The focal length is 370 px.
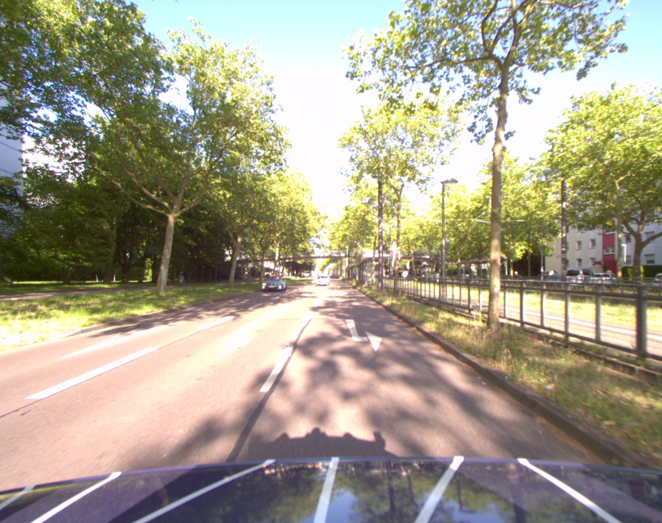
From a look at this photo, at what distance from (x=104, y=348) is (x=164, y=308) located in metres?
7.61

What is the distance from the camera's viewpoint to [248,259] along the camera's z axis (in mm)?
77856

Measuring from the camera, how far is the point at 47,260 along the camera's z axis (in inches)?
884

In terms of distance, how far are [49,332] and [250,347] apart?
5.96 m

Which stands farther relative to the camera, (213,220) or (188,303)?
(213,220)

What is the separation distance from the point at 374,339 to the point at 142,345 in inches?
225

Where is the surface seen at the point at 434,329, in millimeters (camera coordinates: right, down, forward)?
(2515, 1658, 8755)

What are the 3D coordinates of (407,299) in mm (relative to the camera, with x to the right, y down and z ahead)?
(3584, 1780, 16903)

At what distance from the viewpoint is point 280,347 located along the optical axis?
827cm

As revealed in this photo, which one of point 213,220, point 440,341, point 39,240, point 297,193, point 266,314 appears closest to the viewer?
point 440,341

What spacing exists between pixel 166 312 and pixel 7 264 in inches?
462

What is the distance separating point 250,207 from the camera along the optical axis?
34.9 m

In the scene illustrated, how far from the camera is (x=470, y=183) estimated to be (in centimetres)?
6019

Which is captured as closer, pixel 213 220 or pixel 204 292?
pixel 204 292

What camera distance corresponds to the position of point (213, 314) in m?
15.5

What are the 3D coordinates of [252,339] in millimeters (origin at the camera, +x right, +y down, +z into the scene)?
(-2045, 2025, 9464)

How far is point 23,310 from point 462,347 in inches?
544

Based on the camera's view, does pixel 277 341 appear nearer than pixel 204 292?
Yes

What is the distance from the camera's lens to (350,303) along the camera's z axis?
1935 cm

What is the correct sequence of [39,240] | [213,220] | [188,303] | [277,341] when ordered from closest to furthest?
[277,341] → [188,303] → [39,240] → [213,220]

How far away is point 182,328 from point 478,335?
350 inches

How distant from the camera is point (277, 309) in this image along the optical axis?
17083 millimetres

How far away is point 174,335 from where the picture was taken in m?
10.4
